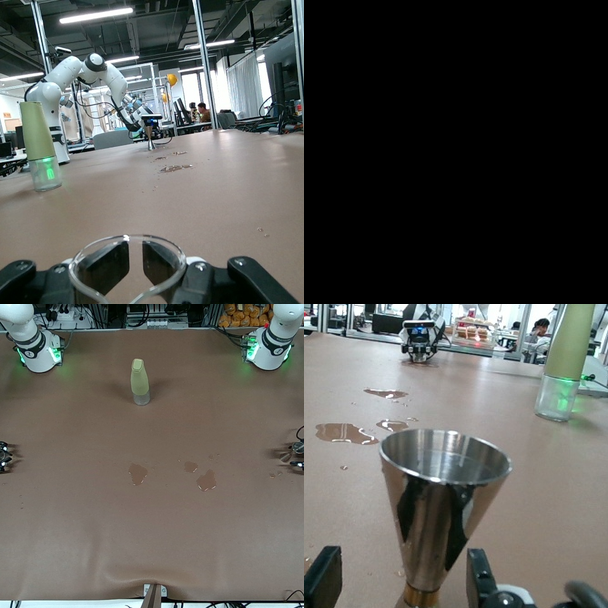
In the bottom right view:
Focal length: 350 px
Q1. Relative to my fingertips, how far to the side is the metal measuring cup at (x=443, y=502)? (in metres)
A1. Right 0.016 m

